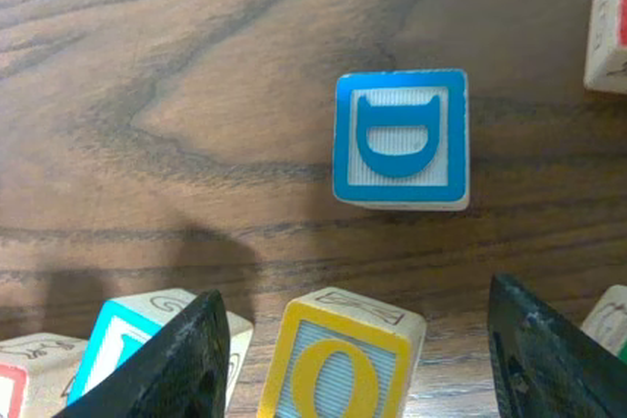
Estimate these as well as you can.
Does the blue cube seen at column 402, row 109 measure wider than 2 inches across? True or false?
false

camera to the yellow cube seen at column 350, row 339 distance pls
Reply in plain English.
Close to 4.0 inches.

